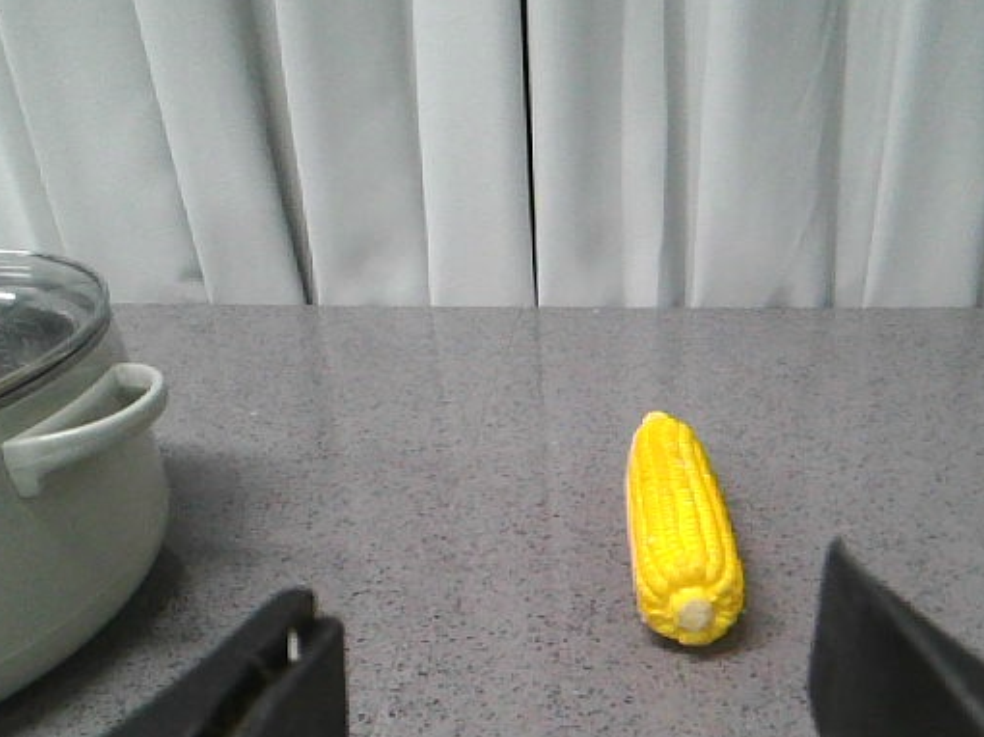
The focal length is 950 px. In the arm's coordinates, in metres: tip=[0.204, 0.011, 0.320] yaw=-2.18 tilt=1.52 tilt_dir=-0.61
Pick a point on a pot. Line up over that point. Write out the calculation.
Pot: at (54, 492)
Where the gripper would land: below the image
Error right in the image ≈ -0.210 m
Error up in the image ≈ 0.234 m
Image right, in the arm's axes = (cos(yaw), sin(yaw)) = (cos(-2.18), sin(-2.18)) = (-0.572, -0.820)
Image up, in the arm's axes = (-sin(yaw), cos(yaw)) = (0.820, -0.572)
Move = error right · image right + error up · image up = -0.210 · (-0.572, -0.820) + 0.234 · (0.820, -0.572) = (0.312, 0.038) m
Target = tip + move = (0.204, 0.011) + (0.312, 0.038) = (0.516, 0.049) m
Distance to move = √(0.312² + 0.038²) = 0.314 m
Lined up already (within 0.02 m)? 0.314 ≥ 0.02, so no
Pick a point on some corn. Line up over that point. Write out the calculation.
Corn: at (682, 541)
Where the gripper would land: below the image
Error right in the image ≈ 0.039 m
Error up in the image ≈ 0.257 m
Image right, in the arm's axes = (cos(yaw), sin(yaw)) = (cos(-2.18), sin(-2.18)) = (-0.572, -0.820)
Image up, in the arm's axes = (-sin(yaw), cos(yaw)) = (0.820, -0.572)
Move = error right · image right + error up · image up = 0.039 · (-0.572, -0.820) + 0.257 · (0.820, -0.572) = (0.188, -0.179) m
Target = tip + move = (0.204, 0.011) + (0.188, -0.179) = (0.392, -0.168) m
Distance to move = √(0.188² + (-0.179)²) = 0.260 m
Lined up already (within 0.02 m)? 0.260 ≥ 0.02, so no
